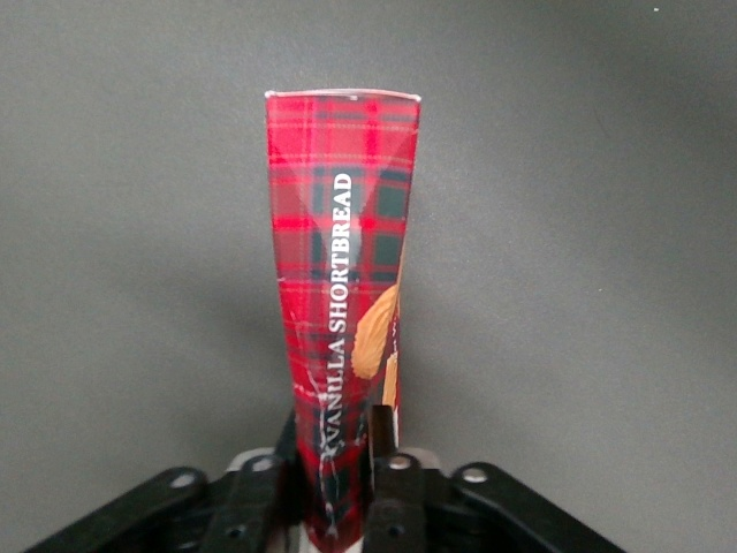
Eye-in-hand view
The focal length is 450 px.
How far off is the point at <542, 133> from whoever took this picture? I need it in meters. roughly 0.221 meters
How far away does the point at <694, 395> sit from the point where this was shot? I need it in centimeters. roughly 23.6 centimeters
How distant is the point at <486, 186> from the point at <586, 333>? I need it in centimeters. roughly 9.3 centimeters
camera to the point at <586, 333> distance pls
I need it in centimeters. roughly 23.1 centimeters
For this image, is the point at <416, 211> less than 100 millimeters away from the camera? no
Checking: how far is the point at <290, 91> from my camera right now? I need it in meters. roughly 0.218 meters
